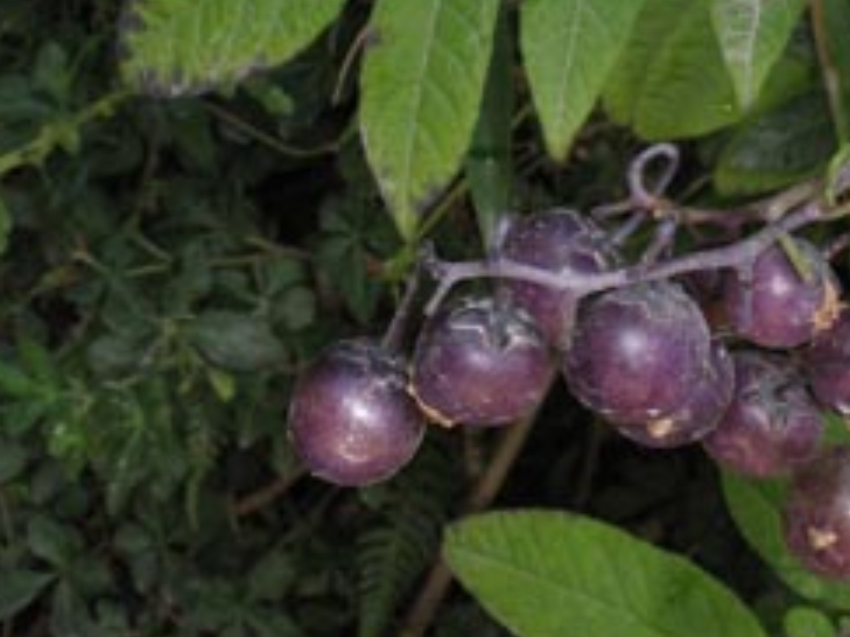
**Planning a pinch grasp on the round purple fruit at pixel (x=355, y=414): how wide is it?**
1.4 cm

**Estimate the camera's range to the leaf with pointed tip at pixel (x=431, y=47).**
32.7 cm

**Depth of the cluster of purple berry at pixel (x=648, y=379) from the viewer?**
29.5 cm

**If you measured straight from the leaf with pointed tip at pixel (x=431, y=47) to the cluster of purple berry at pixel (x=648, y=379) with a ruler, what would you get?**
5.2 cm

